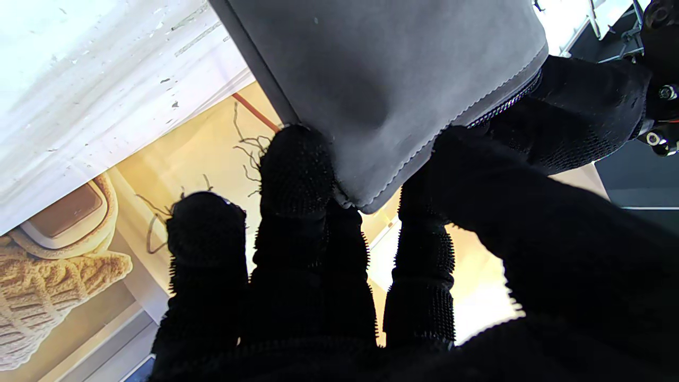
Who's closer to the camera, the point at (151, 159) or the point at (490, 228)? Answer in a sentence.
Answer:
Checking the point at (151, 159) against the point at (490, 228), the one with less depth is the point at (490, 228).
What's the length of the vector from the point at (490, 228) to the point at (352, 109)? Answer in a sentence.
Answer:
As the crow flies, the point at (490, 228) to the point at (352, 109) is 5.8 centimeters.
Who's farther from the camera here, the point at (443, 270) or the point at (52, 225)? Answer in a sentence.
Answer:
In terms of distance to the camera, between the point at (443, 270) and the point at (52, 225) the larger belongs to the point at (52, 225).
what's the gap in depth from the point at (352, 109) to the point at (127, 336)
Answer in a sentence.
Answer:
From the camera, the point at (127, 336) is more distant than the point at (352, 109) by 31.3 centimeters.
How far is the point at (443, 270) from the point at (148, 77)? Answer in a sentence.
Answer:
Measured point to point, the point at (443, 270) and the point at (148, 77) are 31.1 centimeters apart.
